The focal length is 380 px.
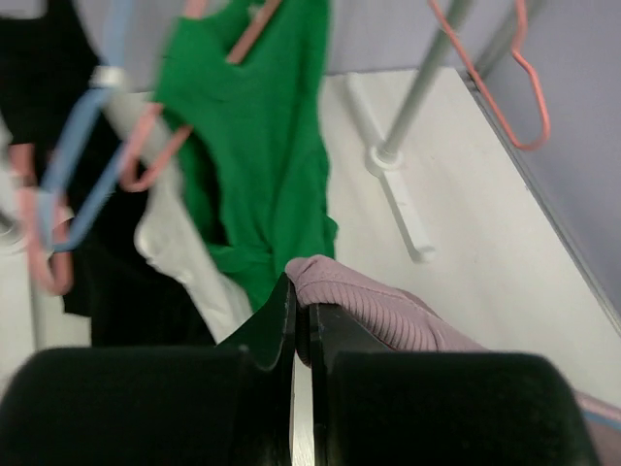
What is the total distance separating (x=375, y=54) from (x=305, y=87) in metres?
0.369

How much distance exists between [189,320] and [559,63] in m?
0.735

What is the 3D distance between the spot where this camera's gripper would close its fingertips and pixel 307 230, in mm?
319

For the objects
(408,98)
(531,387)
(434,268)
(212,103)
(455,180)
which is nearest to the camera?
(531,387)

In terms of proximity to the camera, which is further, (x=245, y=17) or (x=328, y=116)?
(x=328, y=116)

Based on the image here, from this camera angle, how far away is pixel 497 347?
53.4 centimetres

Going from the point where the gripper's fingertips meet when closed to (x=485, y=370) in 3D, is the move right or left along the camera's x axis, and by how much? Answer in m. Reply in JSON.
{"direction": "right", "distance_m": 0.018}

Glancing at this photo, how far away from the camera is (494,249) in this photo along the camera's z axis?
60.8cm

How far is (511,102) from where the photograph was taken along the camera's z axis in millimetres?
763

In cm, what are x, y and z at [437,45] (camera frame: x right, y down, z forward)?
(14.0, -21.4, 41.9)

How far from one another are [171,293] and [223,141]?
0.713ft

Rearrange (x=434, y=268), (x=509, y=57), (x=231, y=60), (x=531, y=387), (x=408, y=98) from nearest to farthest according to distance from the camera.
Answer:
(x=531, y=387)
(x=231, y=60)
(x=408, y=98)
(x=434, y=268)
(x=509, y=57)

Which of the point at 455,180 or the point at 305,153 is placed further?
the point at 455,180

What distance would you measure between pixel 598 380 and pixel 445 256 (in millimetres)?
581

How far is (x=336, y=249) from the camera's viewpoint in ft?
1.818

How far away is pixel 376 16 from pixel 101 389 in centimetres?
71.4

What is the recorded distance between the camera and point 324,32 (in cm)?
37.7

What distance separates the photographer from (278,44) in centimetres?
31.8

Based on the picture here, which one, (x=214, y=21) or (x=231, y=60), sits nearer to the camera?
(x=214, y=21)

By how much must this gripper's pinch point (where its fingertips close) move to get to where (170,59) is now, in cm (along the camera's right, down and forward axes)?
(-7.2, -11.2, 4.8)

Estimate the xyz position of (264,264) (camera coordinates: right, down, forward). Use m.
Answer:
(-0.062, 0.036, 0.493)

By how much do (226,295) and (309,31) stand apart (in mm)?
271

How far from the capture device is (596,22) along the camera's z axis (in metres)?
0.593

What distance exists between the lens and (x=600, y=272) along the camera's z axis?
645 millimetres

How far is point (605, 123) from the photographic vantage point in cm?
60.7

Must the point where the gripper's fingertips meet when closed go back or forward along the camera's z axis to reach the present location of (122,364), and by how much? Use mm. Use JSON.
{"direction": "back", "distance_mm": 115}

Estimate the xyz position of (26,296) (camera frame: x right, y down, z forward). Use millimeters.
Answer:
(-330, 70, 433)
